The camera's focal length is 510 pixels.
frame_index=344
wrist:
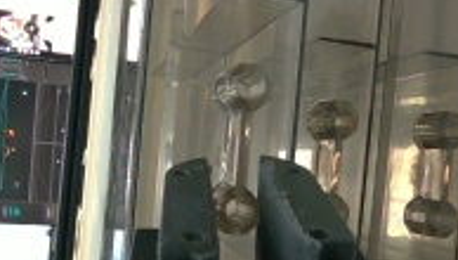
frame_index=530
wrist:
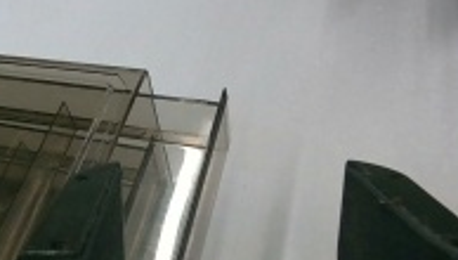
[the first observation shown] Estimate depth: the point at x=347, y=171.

It's 5.6 in away.

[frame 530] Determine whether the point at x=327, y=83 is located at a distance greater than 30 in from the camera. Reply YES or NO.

NO

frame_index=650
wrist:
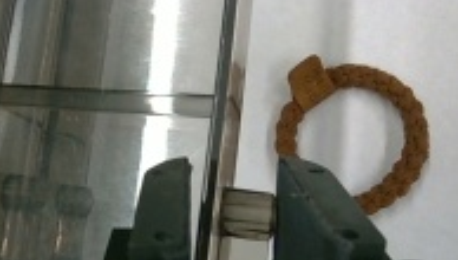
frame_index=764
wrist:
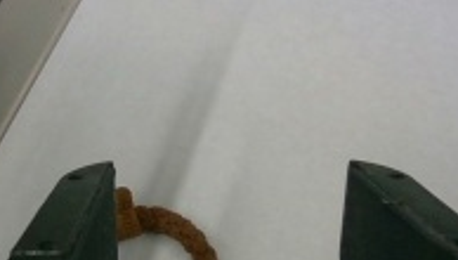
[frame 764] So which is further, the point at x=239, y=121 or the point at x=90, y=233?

The point at x=239, y=121 is farther.

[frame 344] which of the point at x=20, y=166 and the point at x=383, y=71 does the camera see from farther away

Farther: the point at x=20, y=166

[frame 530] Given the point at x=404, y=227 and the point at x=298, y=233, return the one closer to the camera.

That would be the point at x=404, y=227.

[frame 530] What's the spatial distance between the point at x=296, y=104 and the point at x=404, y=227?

Close to 9.2 in.

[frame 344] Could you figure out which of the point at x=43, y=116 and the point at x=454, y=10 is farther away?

Looks like the point at x=43, y=116.

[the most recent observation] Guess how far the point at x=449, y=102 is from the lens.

About 7.8 in from the camera.

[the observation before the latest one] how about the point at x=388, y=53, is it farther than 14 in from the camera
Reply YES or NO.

NO

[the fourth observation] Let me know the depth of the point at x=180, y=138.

Estimated at 7.3 in.

